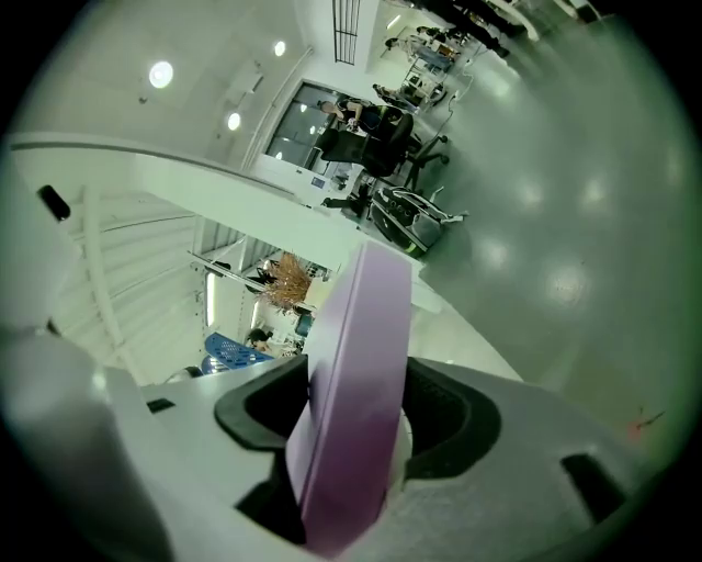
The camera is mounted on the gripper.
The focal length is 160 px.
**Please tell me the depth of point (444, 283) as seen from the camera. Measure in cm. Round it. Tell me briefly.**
Approximately 69 centimetres.

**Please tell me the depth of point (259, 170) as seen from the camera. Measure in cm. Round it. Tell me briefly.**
Approximately 488 centimetres.

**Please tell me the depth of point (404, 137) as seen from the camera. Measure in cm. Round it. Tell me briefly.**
Approximately 106 centimetres.

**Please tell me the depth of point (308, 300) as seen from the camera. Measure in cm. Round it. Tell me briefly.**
Approximately 57 centimetres.

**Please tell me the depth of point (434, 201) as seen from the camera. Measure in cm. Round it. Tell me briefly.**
Approximately 104 centimetres.

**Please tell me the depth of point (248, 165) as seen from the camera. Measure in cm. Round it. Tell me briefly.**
Approximately 463 centimetres.

